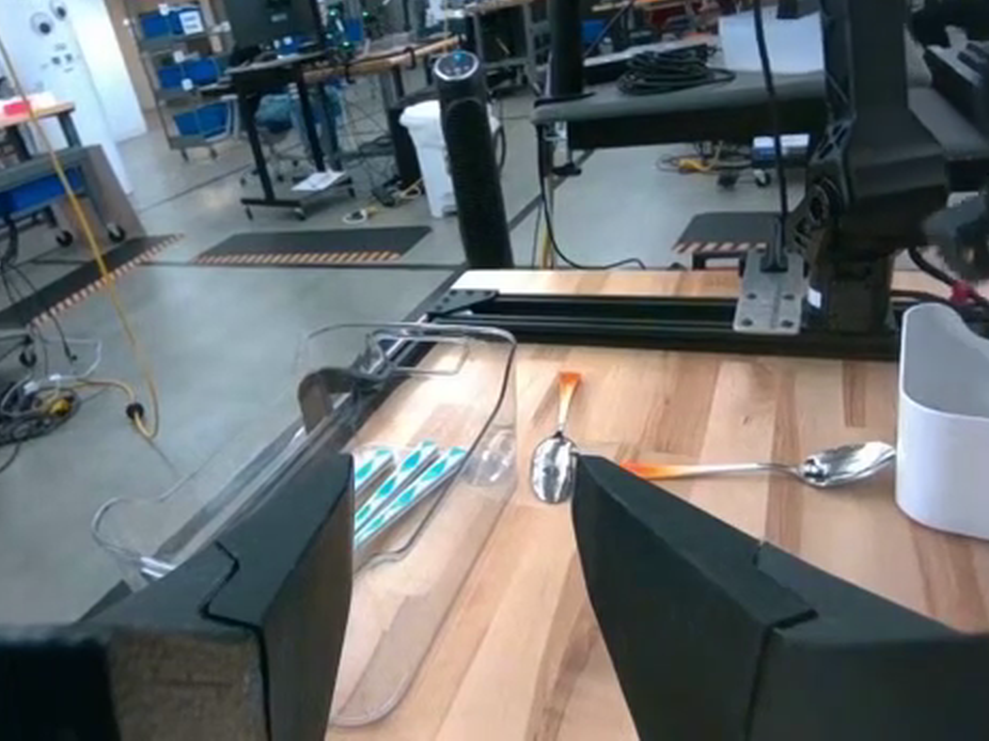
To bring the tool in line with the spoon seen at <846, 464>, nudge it right.
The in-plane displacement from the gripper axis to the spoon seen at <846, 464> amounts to 0.267 m to the right and 0.152 m down.
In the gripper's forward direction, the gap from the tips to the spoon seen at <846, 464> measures 0.288 m.
